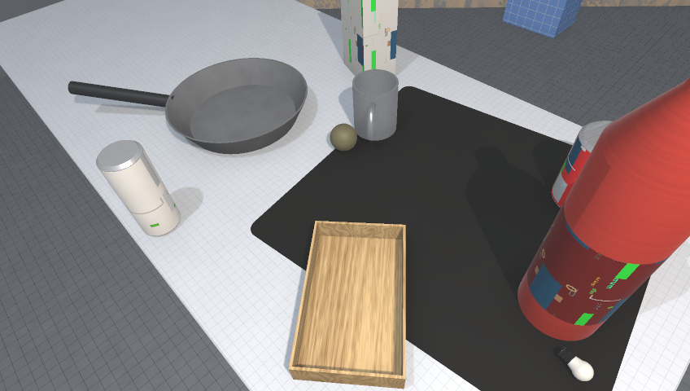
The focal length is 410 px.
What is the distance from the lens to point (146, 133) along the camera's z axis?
71.2 centimetres

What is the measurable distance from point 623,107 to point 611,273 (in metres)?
2.003

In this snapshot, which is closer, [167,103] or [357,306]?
[357,306]

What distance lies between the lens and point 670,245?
30.4cm

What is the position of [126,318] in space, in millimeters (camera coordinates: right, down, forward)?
(-730, 412, 1368)

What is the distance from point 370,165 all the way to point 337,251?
0.164 meters

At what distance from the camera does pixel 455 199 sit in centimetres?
57.6

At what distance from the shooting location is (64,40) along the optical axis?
956 mm

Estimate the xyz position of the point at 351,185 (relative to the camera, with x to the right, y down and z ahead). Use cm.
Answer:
(1.0, -1.5, 60.5)

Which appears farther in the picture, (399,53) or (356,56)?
(399,53)

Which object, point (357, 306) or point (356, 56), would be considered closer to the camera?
point (357, 306)

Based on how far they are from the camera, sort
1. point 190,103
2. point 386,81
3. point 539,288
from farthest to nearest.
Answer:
point 190,103 → point 386,81 → point 539,288

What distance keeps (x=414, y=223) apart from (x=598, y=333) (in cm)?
23.9

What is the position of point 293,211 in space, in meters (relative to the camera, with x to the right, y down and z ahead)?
(-0.073, 0.022, 0.579)

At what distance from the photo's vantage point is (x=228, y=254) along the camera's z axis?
0.537 m

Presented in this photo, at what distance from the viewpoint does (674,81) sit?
2.057 meters

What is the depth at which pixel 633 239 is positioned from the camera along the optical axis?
0.304m

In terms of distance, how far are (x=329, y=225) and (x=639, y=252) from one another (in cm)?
32.4

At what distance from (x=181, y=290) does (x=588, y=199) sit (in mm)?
448

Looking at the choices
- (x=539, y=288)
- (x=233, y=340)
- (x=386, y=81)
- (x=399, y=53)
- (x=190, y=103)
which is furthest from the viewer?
(x=399, y=53)

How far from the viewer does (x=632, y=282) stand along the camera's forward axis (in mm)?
344

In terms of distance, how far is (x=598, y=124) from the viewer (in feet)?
1.641

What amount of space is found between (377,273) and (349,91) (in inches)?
15.28
